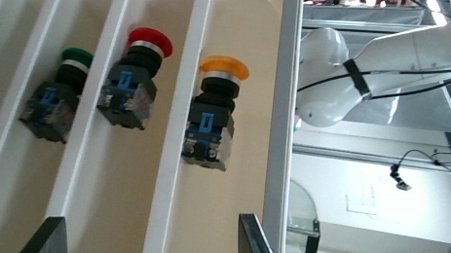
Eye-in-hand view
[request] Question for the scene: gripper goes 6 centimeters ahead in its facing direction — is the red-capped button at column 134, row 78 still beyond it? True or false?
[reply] true
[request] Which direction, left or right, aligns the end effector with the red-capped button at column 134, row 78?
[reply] left
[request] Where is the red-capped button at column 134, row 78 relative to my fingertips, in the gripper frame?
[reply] 2.1 centimeters to the left; 5.9 centimeters up; 12.0 centimeters forward
